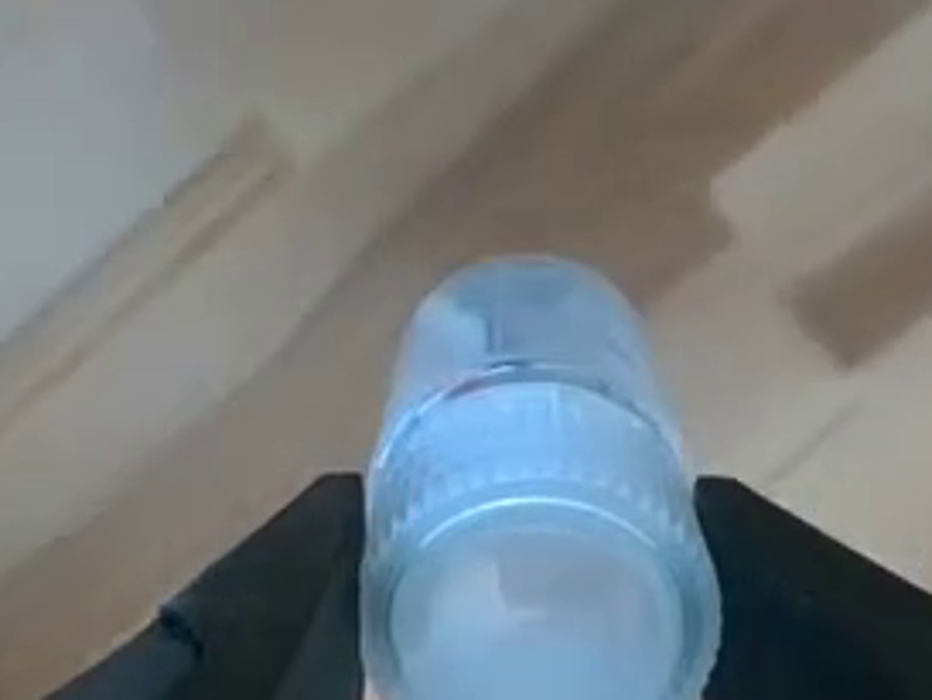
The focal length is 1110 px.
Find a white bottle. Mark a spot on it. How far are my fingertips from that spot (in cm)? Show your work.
Where the fingertips would meet: pixel (546, 533), depth ≈ 11.0 cm
White bottle: pixel (520, 486), depth ≈ 9.2 cm
Ahead = object depth − fingertip depth = 9.2 − 11.0 = -1.8 cm
Right of the fingertips ≈ -0.4 cm
Down from the fingertips ≈ -0.7 cm
Total distance = √(ahead² + right² + down²) = √((-1.8)² + (-0.4)² + (-0.7)²) = 2.0 cm
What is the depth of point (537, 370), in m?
0.108
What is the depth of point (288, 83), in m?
0.174
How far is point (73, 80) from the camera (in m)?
0.173
